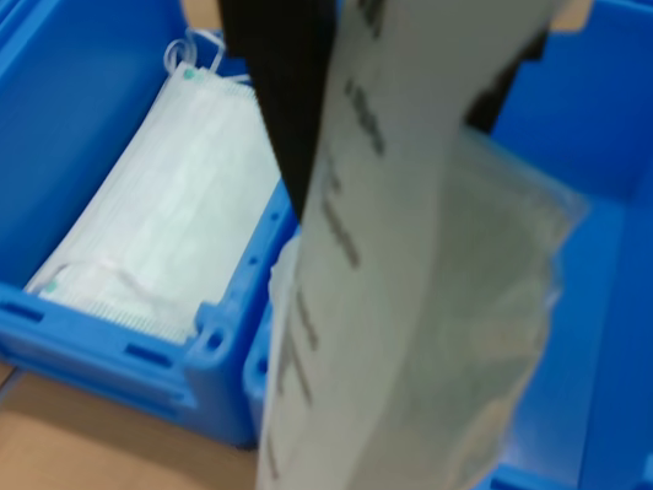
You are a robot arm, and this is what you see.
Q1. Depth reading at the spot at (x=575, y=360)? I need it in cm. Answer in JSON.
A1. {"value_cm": 37.6}

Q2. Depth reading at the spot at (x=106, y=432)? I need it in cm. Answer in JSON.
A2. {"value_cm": 35.6}

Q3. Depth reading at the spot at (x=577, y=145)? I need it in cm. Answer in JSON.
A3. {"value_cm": 41.3}

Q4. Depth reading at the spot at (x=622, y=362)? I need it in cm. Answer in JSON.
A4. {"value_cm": 33.0}

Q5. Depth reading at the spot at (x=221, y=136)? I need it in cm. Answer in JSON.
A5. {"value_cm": 43.2}

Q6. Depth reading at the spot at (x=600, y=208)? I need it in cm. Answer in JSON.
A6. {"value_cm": 42.5}

